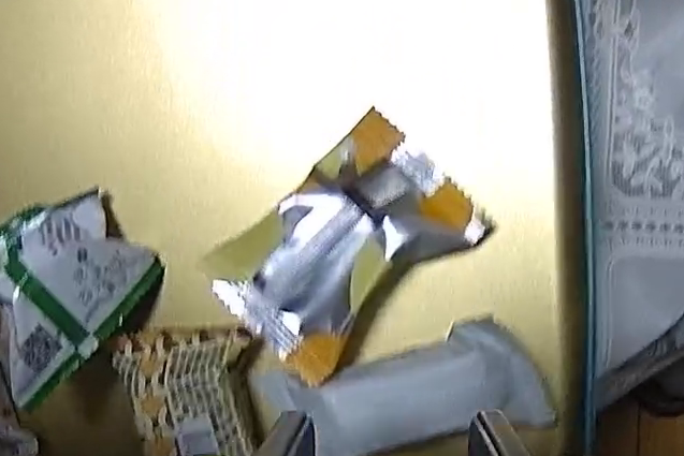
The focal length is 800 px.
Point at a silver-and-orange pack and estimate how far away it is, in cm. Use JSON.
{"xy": [347, 251], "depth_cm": 23.3}
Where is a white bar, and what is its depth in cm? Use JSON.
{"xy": [428, 391], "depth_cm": 22.5}
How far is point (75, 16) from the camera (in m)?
0.26
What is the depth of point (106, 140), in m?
0.26
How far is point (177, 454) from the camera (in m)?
0.24
